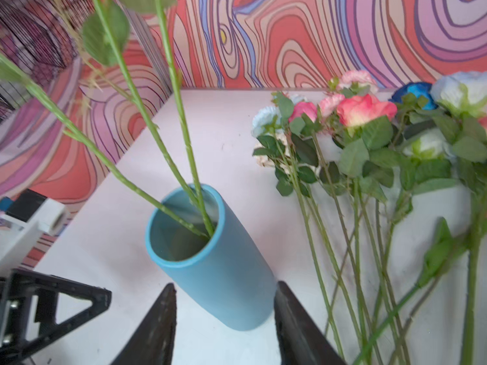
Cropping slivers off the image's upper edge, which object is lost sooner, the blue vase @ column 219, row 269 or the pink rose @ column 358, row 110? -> The pink rose.
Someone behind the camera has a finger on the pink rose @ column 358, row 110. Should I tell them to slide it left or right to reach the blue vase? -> Left.
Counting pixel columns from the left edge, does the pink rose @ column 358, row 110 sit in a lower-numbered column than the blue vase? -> No.
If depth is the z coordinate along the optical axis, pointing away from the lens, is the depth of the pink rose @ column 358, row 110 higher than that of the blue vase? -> Yes.
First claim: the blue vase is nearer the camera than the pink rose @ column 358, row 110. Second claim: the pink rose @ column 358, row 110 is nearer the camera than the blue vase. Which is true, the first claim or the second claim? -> The first claim.
